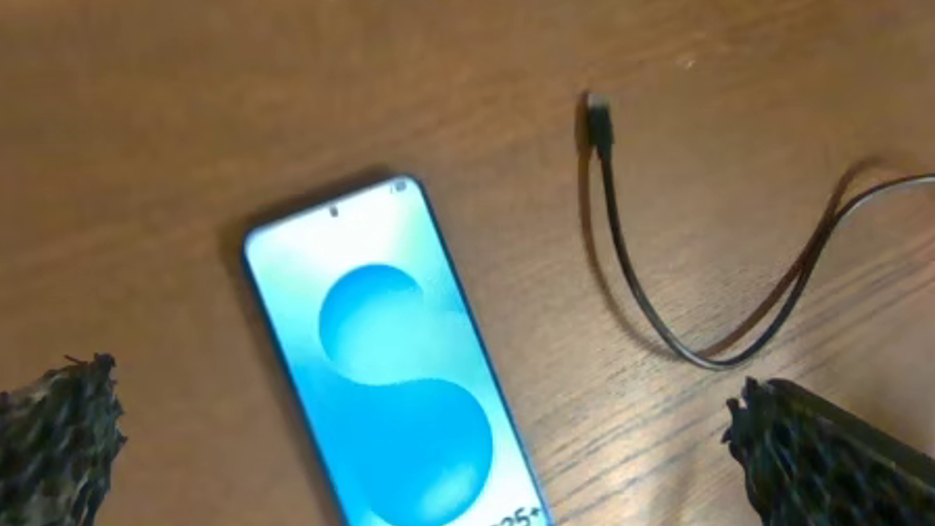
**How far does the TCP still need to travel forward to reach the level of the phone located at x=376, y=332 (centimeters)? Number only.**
13.2

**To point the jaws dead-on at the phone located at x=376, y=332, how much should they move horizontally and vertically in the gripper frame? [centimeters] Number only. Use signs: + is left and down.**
[+2.3, +9.6]

